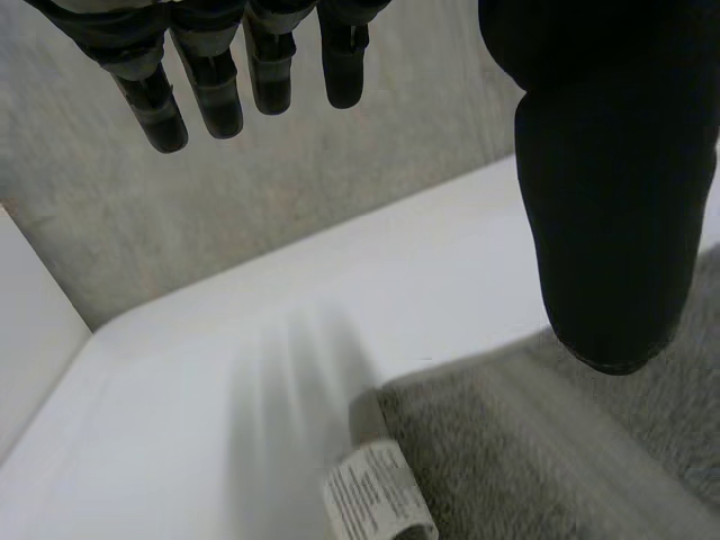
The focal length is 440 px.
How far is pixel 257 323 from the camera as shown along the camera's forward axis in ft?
1.279

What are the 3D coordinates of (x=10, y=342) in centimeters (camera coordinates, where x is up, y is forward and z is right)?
(-6.3, 40.3, -32.3)

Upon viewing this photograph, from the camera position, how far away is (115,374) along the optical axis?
39.8 cm

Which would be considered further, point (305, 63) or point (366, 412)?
point (305, 63)

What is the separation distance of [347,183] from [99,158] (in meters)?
0.287

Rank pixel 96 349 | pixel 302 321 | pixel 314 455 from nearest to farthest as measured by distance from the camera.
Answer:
pixel 314 455 → pixel 302 321 → pixel 96 349

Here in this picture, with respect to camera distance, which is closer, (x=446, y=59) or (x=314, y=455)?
(x=314, y=455)

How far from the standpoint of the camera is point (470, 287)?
332 mm

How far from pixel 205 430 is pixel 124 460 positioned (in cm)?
5.6

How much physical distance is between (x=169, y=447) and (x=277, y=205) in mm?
345

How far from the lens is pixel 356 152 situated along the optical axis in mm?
557

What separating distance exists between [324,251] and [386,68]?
0.235 m

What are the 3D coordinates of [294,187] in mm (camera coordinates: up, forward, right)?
(108, 554, -84)

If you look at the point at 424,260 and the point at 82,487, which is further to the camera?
the point at 424,260

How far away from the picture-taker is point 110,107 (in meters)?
0.478

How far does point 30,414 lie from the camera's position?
384mm

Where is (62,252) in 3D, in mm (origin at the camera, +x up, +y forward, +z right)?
(25, 517, -353)

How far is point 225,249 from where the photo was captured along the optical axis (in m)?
0.559

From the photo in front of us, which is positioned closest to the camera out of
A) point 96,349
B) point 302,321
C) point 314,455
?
point 314,455

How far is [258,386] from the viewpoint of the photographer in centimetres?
29.9

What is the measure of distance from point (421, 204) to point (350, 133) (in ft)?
0.408

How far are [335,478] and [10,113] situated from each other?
511 millimetres

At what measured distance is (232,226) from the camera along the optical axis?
55.2 cm
